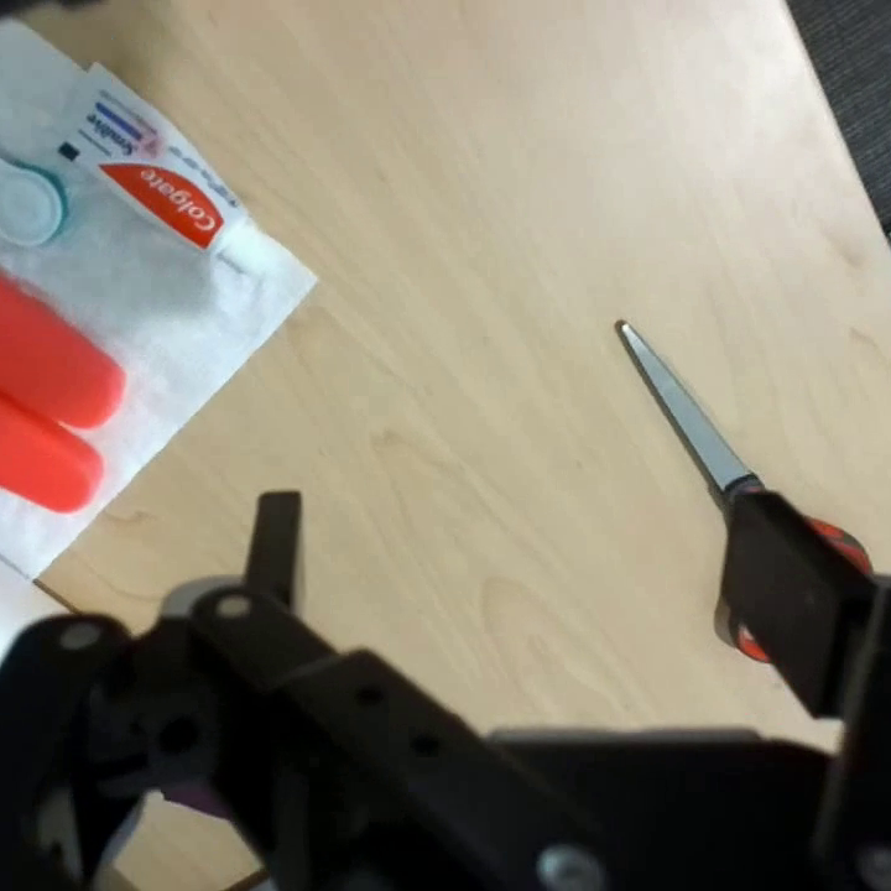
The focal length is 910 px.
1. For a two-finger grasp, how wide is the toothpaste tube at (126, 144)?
Around 1.3 in
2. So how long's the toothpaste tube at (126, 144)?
Around 3.7 in
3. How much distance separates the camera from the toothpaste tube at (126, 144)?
Around 13.9 in
